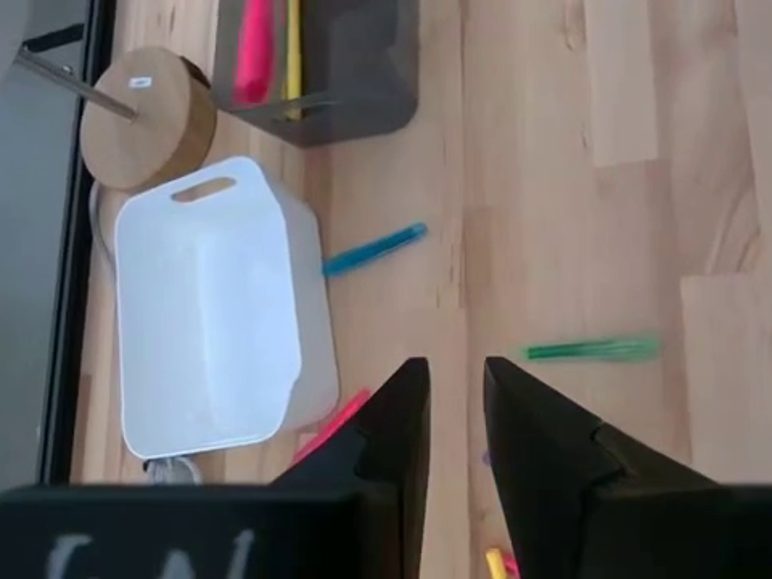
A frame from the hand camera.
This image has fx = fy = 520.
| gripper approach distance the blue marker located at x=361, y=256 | 11.6 in |
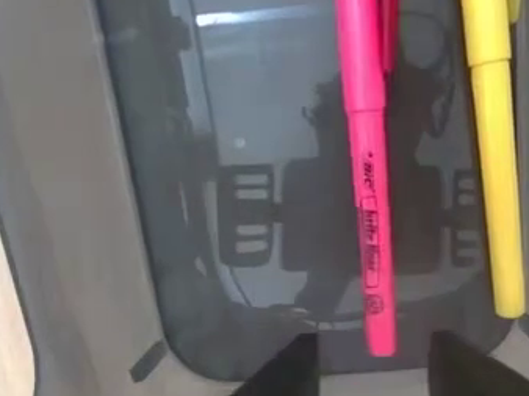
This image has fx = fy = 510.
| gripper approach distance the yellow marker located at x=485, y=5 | 2.1 in |
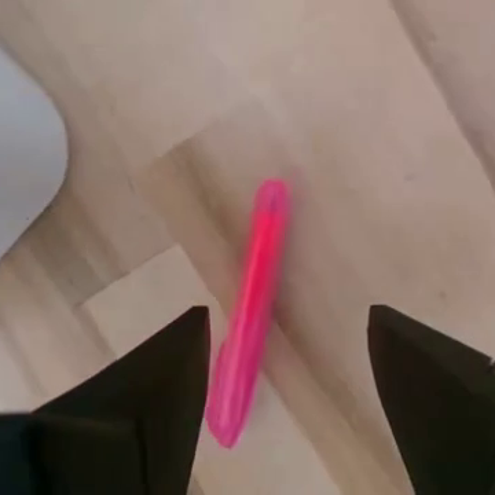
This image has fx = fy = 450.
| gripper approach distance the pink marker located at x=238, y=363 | 1.0 in |
